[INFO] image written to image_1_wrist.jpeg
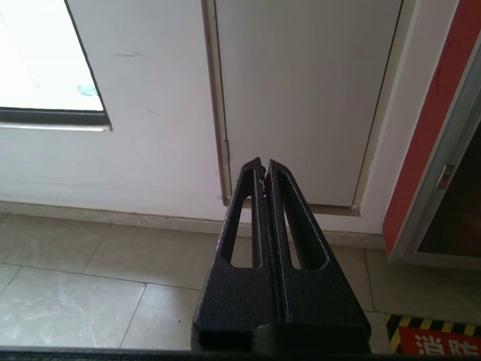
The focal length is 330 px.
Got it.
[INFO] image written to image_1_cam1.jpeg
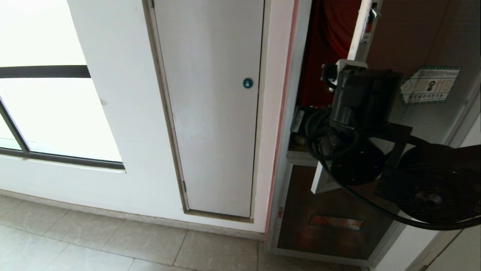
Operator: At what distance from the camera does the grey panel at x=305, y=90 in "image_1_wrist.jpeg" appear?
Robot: 1.045 m
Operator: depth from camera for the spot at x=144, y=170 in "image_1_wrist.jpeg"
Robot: 1.329 m
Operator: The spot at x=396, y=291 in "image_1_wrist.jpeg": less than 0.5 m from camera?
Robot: no
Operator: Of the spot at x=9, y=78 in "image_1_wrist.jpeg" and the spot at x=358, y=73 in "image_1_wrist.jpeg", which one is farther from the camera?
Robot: the spot at x=9, y=78 in "image_1_wrist.jpeg"
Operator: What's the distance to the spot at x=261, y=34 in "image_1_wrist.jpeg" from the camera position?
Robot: 0.956 m
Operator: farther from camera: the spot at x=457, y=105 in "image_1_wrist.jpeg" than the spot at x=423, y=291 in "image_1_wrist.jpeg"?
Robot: no
